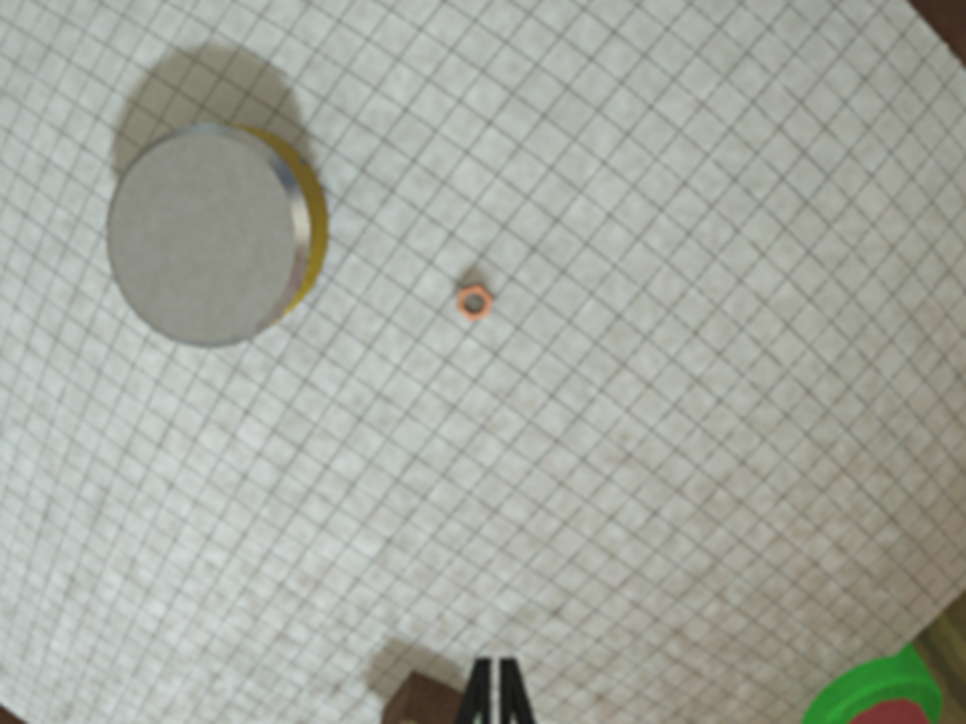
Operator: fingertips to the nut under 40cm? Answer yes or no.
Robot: yes
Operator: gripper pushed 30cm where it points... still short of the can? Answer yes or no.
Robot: no
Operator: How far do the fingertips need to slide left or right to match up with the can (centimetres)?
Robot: 10.0cm left
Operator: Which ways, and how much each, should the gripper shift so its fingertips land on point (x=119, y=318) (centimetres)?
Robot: 16.9cm left / 2.1cm up / 18.7cm forward
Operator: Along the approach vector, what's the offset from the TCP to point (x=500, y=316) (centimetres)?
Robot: 18.3cm
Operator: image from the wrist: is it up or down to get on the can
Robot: up
